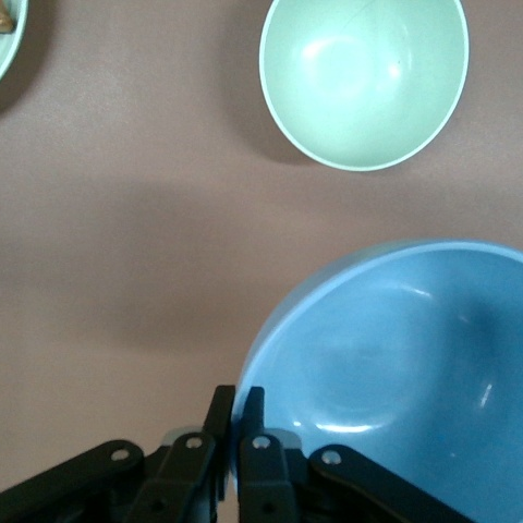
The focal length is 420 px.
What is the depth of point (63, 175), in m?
0.320
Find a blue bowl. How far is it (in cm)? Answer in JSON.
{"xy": [424, 380], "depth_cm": 19.5}
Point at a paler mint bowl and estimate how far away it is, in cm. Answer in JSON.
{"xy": [362, 76], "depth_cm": 31.3}
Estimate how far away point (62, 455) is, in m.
0.387
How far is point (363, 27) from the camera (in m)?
0.301
